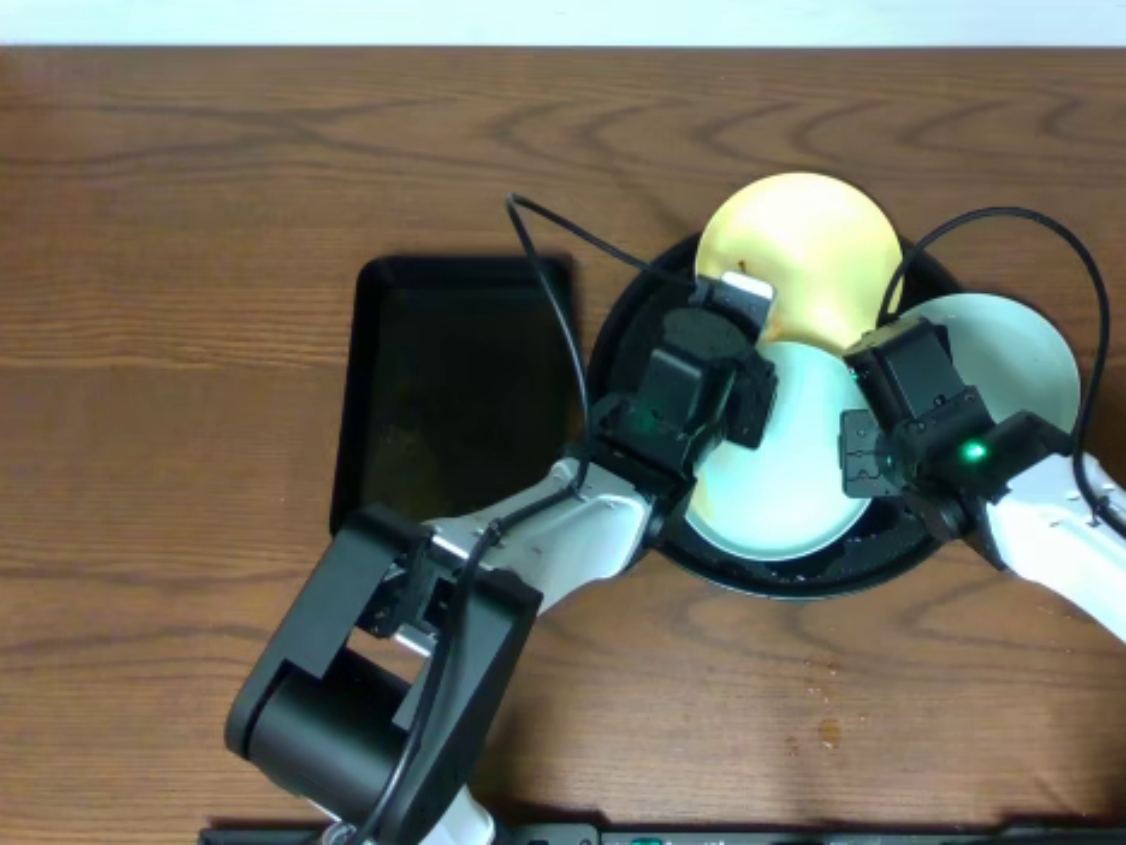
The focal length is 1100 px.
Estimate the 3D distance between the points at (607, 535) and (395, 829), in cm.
20.9
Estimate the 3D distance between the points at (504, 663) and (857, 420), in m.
0.383
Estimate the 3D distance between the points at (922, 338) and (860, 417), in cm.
13.6
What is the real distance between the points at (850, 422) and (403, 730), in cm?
41.8
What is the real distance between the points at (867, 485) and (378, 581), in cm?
40.9
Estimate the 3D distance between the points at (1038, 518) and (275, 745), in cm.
37.8
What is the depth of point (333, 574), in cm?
47.5
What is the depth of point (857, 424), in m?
0.789
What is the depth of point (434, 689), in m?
0.459
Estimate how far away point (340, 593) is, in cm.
47.2
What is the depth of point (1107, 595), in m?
0.533
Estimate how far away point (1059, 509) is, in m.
0.567
